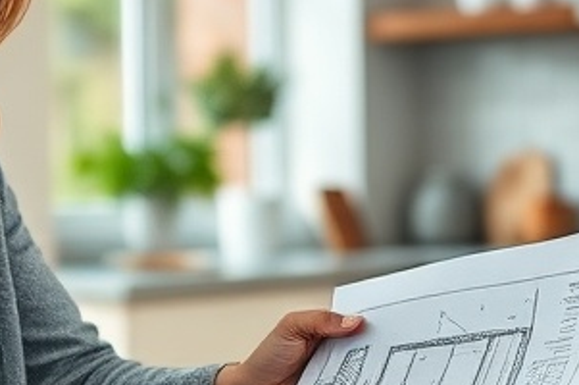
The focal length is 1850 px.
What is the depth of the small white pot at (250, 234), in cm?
529.3
